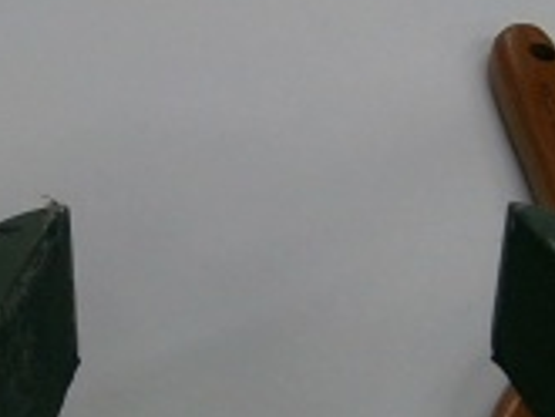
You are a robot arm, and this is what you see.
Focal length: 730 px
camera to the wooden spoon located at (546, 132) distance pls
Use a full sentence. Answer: The camera is separated from the wooden spoon located at (546, 132) by 22.5 cm.
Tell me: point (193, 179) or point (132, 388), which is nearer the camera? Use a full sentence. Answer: In this photo, of point (193, 179) and point (132, 388), the one closer to the camera is point (132, 388).
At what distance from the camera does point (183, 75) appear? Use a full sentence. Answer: From the viewpoint of this photo, point (183, 75) is 23.1 cm away.
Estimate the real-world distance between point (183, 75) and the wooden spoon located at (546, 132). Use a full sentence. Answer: The real-world distance between point (183, 75) and the wooden spoon located at (546, 132) is approximately 11.2 cm.
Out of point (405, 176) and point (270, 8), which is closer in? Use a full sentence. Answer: Of point (405, 176) and point (270, 8), the shallower in depth is point (405, 176).
